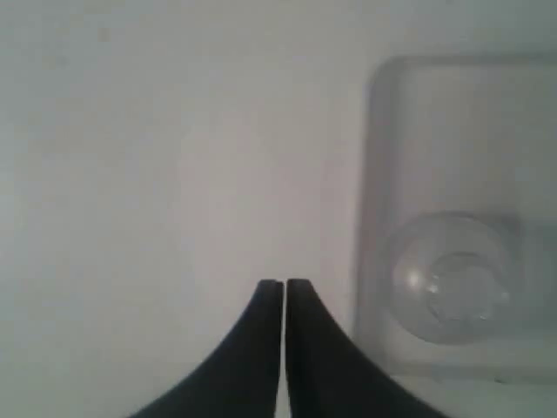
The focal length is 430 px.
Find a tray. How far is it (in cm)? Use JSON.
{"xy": [461, 113], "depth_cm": 31.4}
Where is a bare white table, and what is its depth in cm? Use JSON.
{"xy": [156, 174], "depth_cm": 35.3}
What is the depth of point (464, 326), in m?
0.299
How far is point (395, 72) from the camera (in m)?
0.322
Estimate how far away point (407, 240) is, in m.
0.311
